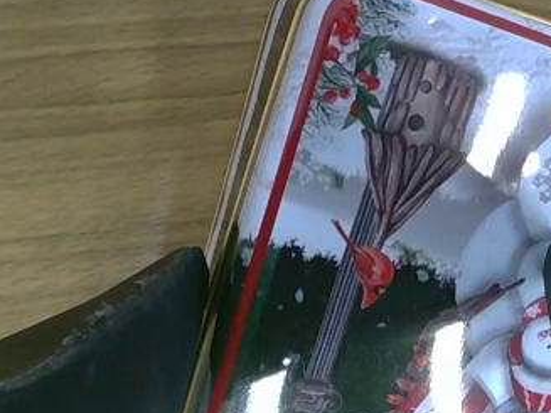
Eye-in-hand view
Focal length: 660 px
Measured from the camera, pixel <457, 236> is 13.9 centimetres away.
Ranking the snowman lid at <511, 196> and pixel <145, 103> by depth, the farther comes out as pixel <145, 103>.
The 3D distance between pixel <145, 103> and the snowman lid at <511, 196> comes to 10.1 centimetres.
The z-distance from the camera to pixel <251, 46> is 18.4 centimetres.
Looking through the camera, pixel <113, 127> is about 18.6 centimetres away.
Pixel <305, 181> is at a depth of 13.4 centimetres.
